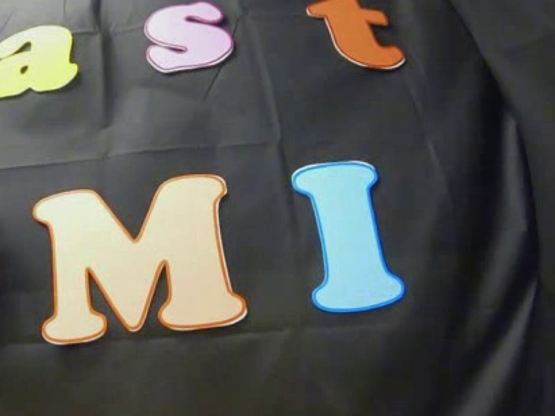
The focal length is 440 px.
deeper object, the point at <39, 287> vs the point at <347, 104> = the point at <347, 104>
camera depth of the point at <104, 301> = 27.6 inches
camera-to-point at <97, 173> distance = 30.8 inches
